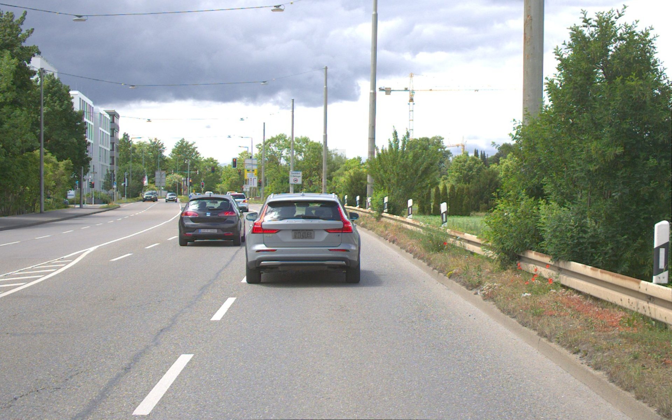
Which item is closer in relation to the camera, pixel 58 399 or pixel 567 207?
pixel 58 399

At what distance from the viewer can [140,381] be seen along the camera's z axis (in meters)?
9.59

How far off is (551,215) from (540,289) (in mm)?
903

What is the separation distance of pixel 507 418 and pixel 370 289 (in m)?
10.4

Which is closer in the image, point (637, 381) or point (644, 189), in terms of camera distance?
point (637, 381)

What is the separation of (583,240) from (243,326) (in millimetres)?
4069

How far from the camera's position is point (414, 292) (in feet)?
59.6

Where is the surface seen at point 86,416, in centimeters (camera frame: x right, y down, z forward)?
(-169, 143, 818)

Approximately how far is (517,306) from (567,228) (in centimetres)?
117

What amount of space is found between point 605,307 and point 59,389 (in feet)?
20.0

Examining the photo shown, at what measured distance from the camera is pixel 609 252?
45.5 ft

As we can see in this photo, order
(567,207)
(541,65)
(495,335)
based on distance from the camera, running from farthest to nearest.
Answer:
1. (541,65)
2. (567,207)
3. (495,335)

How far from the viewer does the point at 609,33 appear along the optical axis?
13.5 meters

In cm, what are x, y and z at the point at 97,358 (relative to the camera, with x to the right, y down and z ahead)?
(-215, 137, 1087)

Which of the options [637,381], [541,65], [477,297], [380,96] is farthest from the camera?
[380,96]

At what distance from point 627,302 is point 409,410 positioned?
4.03 meters

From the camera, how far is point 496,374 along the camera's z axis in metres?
10.0

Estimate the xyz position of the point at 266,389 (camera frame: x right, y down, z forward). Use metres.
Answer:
(-0.52, 1.42, 9.31)

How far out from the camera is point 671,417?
23.9 ft

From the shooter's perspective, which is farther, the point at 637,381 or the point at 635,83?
the point at 635,83

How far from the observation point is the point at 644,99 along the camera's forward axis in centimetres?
1323

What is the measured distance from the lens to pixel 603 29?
13.6m

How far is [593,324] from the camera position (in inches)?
455
